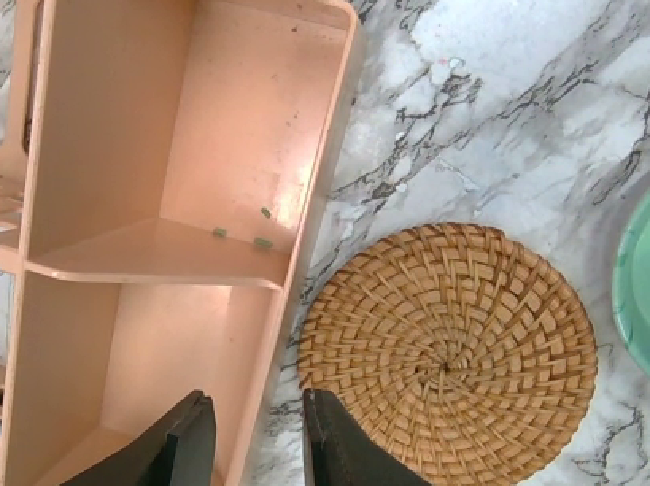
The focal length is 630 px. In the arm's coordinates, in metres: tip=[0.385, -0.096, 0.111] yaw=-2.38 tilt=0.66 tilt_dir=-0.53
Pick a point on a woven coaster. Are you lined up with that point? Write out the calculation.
Woven coaster: at (448, 337)
Where the gripper would land if it went straight down: (315, 319)
Error right in the picture ≈ 0.050 m
Error up in the picture ≈ -0.004 m
Picture right, in the arm's axes = (cos(yaw), sin(yaw)) = (cos(-2.38), sin(-2.38)) = (-0.724, -0.690)
Picture up, in the arm's axes = (-sin(yaw), cos(yaw)) = (0.690, -0.724)
Move = error right × picture right + error up × picture up = 0.050 × (-0.724, -0.690) + (-0.004) × (0.690, -0.724) = (-0.039, -0.032) m
New position = tip + move = (0.385, -0.096) + (-0.039, -0.032) = (0.346, -0.128) m
Distance to move = √((-0.039)² + (-0.032)²) = 0.050 m
Lined up (within 0.02 m)? 0.050 ≥ 0.02, so no
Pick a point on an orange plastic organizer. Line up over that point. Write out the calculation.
Orange plastic organizer: at (151, 223)
Where the gripper would land if it went straight down: (315, 319)
Error right in the picture ≈ -0.058 m
Error up in the picture ≈ 0.036 m
Picture right, in the arm's axes = (cos(yaw), sin(yaw)) = (cos(-2.38), sin(-2.38)) = (-0.724, -0.690)
Picture up, in the arm's axes = (-sin(yaw), cos(yaw)) = (0.690, -0.724)
Move = error right × picture right + error up × picture up = -0.058 × (-0.724, -0.690) + 0.036 × (0.690, -0.724) = (0.067, 0.014) m
New position = tip + move = (0.385, -0.096) + (0.067, 0.014) = (0.452, -0.082) m
Distance to move = √(0.067² + 0.014²) = 0.068 m
Already lined up (within 0.02 m)? 0.068 ≥ 0.02, so no
